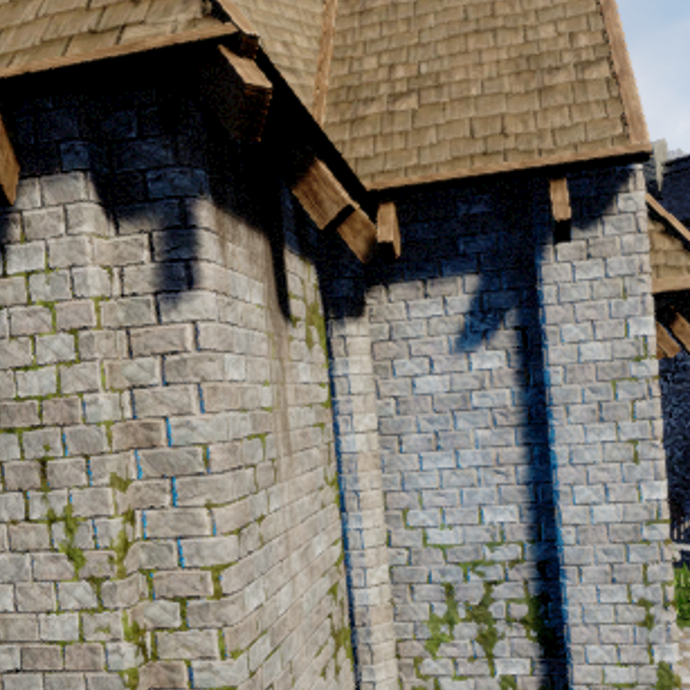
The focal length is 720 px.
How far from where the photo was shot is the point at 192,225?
4487 millimetres

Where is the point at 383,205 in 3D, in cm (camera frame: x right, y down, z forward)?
(37, -125, 675)

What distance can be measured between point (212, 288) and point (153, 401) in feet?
2.56

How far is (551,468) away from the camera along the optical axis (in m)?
6.56

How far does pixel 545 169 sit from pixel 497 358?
175cm

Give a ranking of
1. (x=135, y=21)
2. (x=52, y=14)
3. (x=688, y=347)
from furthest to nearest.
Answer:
(x=688, y=347), (x=52, y=14), (x=135, y=21)

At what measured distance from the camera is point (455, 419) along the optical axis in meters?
6.97

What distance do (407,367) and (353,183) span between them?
185 cm

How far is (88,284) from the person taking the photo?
4363 mm

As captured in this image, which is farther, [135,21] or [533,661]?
[533,661]

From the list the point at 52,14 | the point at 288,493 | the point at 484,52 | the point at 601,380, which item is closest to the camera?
the point at 52,14

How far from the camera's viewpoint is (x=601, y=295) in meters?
6.53

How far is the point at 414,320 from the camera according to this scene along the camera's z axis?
713 centimetres

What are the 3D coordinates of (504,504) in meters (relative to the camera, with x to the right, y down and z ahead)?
(1.56, 1.57, 6.80)

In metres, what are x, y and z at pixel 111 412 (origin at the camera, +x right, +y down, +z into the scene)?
(-1.38, 0.42, 4.32)

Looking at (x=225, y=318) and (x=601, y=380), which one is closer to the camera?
(x=225, y=318)

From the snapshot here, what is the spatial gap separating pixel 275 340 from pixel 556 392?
2.71m

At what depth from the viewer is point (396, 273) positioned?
7205mm

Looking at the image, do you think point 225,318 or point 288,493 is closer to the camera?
point 225,318

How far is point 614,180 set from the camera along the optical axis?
6.57 meters

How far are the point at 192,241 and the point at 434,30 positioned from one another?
4.85 m

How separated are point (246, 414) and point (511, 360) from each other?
10.1 feet

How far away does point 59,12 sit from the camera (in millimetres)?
4600
